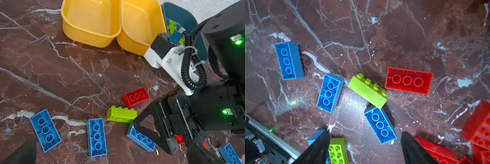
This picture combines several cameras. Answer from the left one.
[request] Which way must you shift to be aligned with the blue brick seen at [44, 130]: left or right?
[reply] left
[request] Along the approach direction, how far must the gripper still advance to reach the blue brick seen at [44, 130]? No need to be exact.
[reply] ~14 cm
